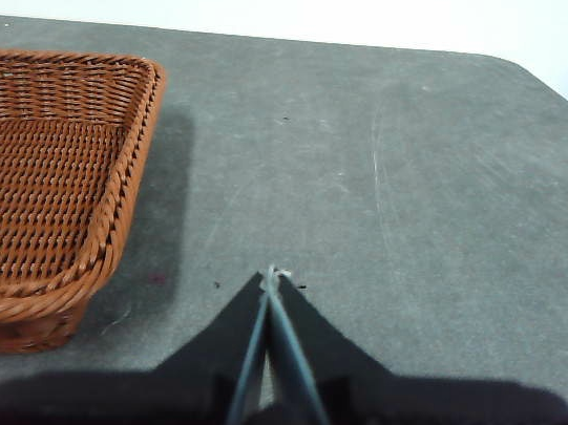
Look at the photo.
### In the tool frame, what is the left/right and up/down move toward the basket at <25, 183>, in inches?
Shift 7.0 in left and 1.8 in down.

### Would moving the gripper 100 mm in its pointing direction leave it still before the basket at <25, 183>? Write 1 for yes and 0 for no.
1

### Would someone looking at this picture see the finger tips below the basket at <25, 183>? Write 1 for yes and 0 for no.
1.

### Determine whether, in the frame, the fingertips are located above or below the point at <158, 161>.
In the frame, the fingertips are below the point at <158, 161>.

